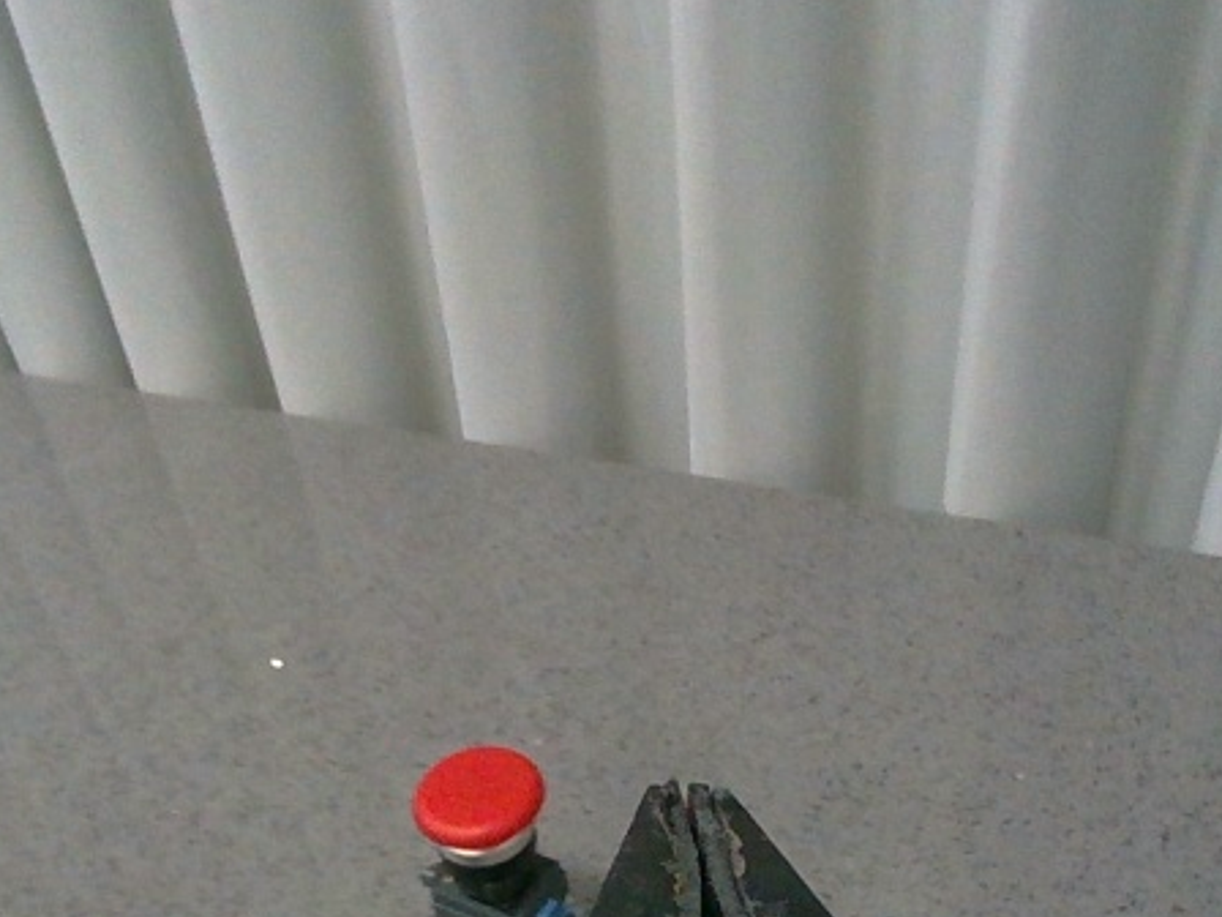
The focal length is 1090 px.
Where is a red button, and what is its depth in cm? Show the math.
Pixel: (478, 801)
Edge pixels: (413, 798), (544, 798)
Size in the image = 544 - 413 = 131 px
Real size: about 3.8 cm
Distance = focal length * real size / size in the image = 1090 * 3.8 / 131 = 31.6 cm
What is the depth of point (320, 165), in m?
0.635
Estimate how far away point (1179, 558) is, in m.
0.505
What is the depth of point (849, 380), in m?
0.598
